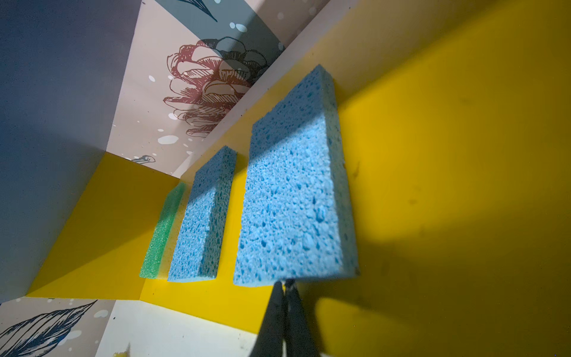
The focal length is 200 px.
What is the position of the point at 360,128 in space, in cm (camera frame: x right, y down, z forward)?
(4.0, -2.3, 10.5)

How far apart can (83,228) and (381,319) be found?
0.393 metres

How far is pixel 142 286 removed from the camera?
1.043 feet

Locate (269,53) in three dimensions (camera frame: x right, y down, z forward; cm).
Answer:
(-2.3, -17.4, 30.6)

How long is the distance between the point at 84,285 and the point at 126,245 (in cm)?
6.1

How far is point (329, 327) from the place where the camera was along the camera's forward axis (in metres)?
0.082

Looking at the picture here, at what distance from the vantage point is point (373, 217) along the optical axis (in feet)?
0.277

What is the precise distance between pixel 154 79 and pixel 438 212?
1.485ft

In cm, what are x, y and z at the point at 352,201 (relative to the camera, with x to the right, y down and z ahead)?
(3.2, 1.1, 9.4)

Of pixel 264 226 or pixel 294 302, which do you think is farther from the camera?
pixel 264 226

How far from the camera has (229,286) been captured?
0.144 metres

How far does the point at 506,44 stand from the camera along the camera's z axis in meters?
0.071

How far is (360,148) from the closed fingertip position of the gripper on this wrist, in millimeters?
75

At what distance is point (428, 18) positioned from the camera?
9.9 centimetres

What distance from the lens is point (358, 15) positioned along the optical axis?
0.145 meters

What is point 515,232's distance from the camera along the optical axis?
0.054 metres

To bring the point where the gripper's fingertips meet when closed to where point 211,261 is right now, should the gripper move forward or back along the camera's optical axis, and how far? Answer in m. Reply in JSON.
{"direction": "forward", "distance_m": 0.067}

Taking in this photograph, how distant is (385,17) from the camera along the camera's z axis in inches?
4.81

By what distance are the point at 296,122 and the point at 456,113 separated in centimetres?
7.8

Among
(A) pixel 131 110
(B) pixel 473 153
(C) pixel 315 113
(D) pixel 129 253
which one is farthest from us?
(A) pixel 131 110

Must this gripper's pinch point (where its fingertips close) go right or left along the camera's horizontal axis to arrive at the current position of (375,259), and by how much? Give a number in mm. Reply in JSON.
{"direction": "right", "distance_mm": 36}

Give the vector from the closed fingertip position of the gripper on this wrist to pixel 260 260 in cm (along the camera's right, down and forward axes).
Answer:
(-1.2, -0.8, 1.4)

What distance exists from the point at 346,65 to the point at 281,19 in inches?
7.53

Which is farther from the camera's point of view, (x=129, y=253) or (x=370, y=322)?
(x=129, y=253)

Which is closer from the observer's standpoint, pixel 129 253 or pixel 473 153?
pixel 473 153

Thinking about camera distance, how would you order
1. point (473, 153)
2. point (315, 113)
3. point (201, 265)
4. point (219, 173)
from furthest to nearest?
1. point (219, 173)
2. point (201, 265)
3. point (315, 113)
4. point (473, 153)

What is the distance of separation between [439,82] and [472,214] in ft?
0.173
